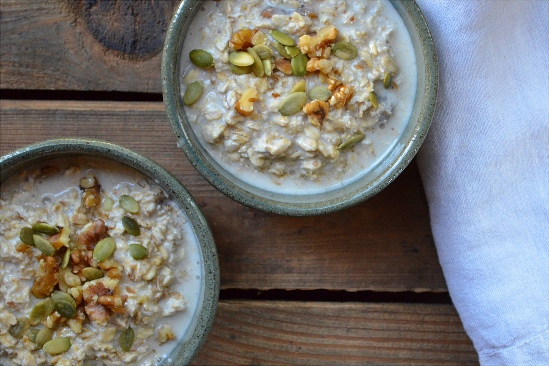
[request] Please tell me how long the chopped walnut @ column 45, row 278 is. (Unit: millimetres)
[reply] About 21mm.
[request] the chopped walnut @ column 45, row 278 how wide
(Unit: millimetres)
[reply] About 11mm.
[request] Work out how far the chopped walnut @ column 45, row 278 is from the camera's viewpoint. (Unit: millimetres)
[reply] About 327mm.
